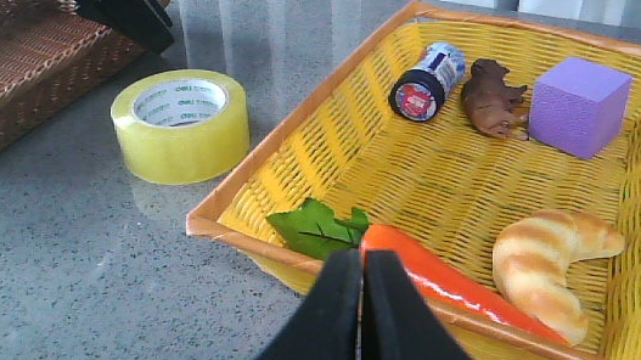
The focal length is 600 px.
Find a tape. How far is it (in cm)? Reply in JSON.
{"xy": [185, 112], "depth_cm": 56.9}
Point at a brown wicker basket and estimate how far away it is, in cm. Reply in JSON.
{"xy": [17, 100], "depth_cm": 51.8}
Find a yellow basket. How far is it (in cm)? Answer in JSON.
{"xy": [446, 183], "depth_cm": 50.6}
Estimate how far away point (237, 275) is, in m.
0.430
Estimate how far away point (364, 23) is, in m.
0.773
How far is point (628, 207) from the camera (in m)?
0.470
